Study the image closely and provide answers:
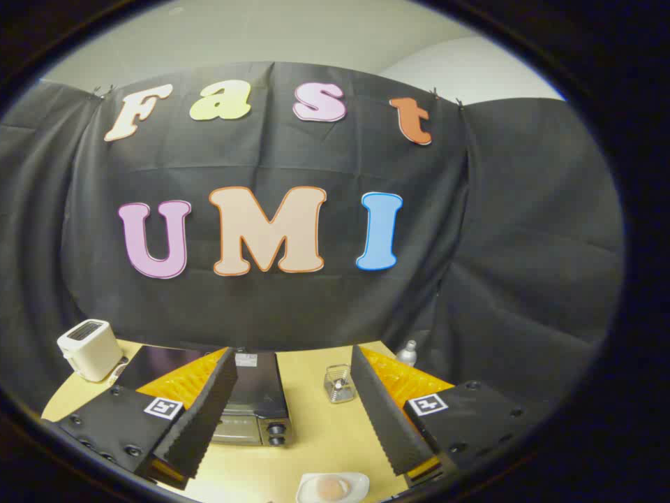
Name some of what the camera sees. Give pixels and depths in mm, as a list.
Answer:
- pale wooden table (319, 426): 404 mm

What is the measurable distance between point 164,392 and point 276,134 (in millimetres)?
775

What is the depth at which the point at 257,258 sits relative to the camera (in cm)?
68.8

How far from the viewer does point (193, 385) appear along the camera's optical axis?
7.5 cm

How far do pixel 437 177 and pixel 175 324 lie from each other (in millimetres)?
1231

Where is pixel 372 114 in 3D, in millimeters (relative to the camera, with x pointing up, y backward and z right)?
(590, -716, 167)

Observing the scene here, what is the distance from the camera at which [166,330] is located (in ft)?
2.07

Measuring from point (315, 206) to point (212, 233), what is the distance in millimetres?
340

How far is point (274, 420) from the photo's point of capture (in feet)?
0.84

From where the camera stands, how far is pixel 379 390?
3.38 inches

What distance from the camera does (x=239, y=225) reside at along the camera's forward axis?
651 millimetres

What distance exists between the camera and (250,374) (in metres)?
0.37

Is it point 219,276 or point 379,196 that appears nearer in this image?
point 219,276

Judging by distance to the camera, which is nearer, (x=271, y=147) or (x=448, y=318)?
(x=271, y=147)

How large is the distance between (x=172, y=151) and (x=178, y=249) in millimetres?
384

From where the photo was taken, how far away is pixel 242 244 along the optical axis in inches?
26.48

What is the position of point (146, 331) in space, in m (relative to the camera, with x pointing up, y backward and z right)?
(-0.352, -0.600, -0.708)

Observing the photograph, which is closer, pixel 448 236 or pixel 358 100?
pixel 358 100
